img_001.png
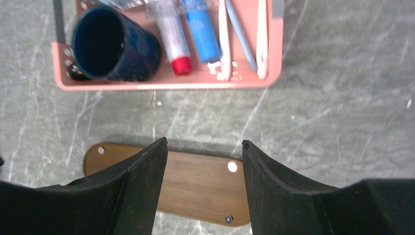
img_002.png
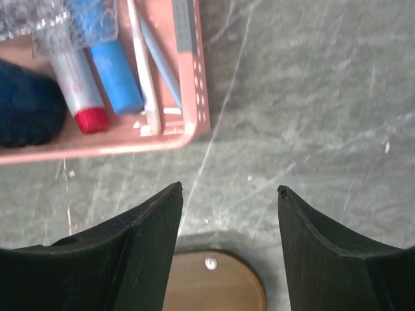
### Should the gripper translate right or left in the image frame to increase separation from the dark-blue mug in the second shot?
right

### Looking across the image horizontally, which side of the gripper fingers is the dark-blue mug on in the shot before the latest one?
left

